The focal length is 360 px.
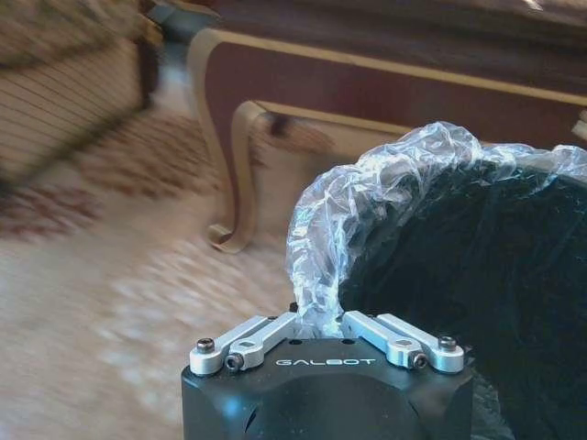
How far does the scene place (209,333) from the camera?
0.59m

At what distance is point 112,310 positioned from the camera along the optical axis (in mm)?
599

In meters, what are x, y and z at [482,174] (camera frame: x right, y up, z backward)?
(0.116, 0.031, -0.221)

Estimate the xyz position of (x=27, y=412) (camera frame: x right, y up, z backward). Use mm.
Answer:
(-339, -236, -452)

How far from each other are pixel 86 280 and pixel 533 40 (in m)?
0.79

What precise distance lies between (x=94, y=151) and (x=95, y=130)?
71 mm

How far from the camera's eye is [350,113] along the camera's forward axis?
57.5 cm

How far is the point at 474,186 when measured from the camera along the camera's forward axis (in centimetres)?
22.5

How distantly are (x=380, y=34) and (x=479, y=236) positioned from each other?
38.3cm

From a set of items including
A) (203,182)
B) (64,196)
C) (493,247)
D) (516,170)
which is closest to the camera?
(516,170)

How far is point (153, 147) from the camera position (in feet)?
3.69

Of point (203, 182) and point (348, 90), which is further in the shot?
point (203, 182)

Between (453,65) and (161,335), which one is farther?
(161,335)

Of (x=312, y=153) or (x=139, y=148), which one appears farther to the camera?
(x=312, y=153)

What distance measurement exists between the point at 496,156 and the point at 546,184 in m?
0.04

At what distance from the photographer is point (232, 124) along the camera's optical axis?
0.61 metres

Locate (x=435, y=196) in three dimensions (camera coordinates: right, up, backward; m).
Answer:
(0.085, 0.017, -0.218)

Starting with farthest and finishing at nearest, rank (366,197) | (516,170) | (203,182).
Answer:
(203,182)
(516,170)
(366,197)

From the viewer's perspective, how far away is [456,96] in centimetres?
54.3

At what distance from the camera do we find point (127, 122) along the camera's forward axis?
1245mm

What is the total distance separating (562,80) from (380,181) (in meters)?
0.50

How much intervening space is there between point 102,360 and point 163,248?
0.27 meters

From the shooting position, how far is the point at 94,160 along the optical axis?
3.283 feet
